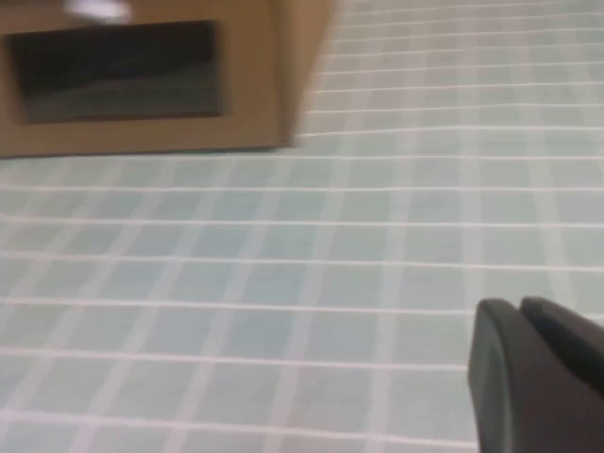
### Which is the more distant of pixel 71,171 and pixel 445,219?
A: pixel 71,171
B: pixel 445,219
A

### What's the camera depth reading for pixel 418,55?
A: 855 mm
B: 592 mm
B

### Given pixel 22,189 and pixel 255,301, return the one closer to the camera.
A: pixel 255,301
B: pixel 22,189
A

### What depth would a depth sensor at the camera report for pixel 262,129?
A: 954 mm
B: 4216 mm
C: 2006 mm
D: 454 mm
D

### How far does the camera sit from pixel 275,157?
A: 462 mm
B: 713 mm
A

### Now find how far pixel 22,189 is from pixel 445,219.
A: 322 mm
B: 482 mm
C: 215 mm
A

